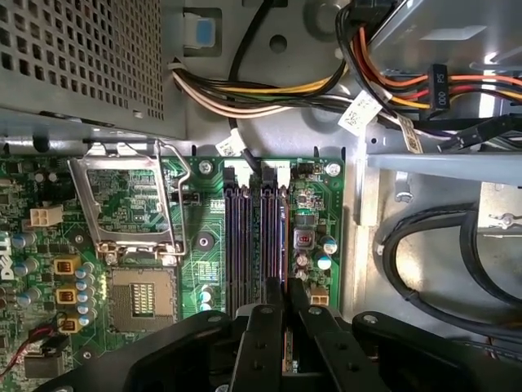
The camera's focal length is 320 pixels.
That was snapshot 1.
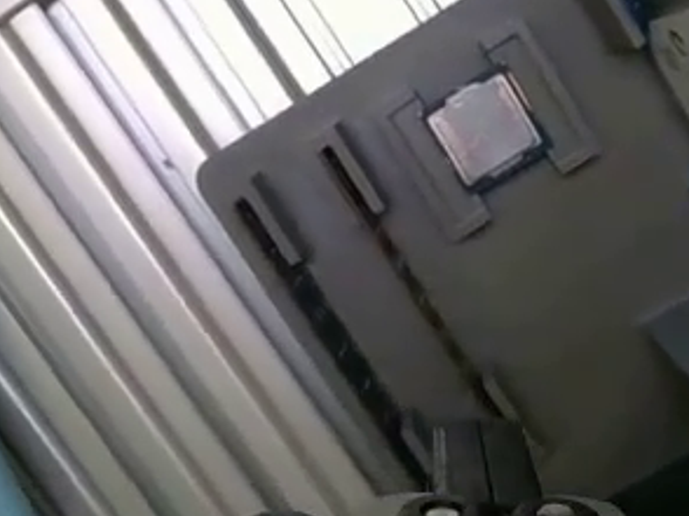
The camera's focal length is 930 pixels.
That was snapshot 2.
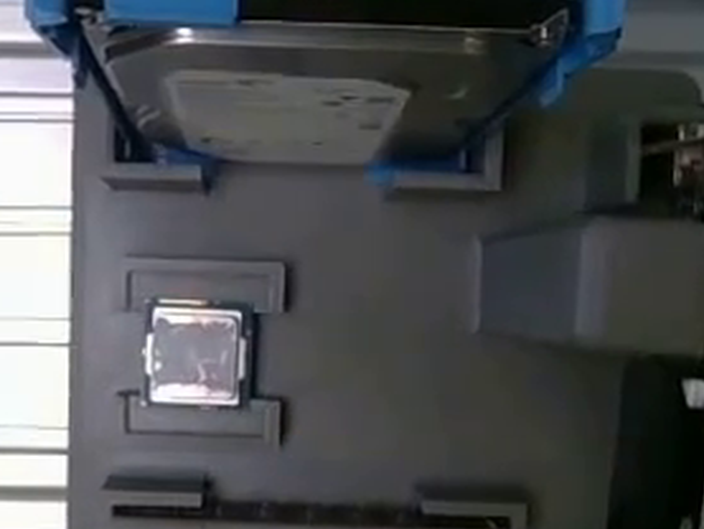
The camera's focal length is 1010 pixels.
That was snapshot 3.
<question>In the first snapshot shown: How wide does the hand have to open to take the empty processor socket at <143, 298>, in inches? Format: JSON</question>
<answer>{"estimate_in": 1.5}</answer>
